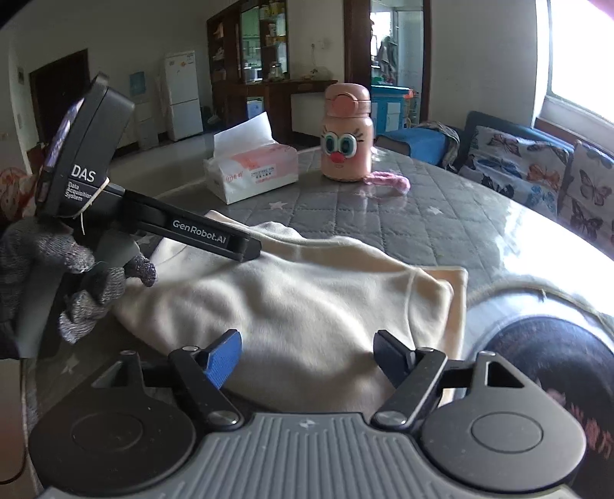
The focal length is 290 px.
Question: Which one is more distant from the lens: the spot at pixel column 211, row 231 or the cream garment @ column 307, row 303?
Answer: The cream garment @ column 307, row 303

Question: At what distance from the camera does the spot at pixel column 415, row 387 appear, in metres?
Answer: 0.069 m

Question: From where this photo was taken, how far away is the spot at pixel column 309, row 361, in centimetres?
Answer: 16.3 cm

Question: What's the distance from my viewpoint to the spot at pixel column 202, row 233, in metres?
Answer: 0.166 m

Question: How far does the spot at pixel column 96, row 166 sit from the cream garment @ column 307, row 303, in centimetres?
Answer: 16.2 cm

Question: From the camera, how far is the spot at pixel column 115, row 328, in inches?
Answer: 8.3 in

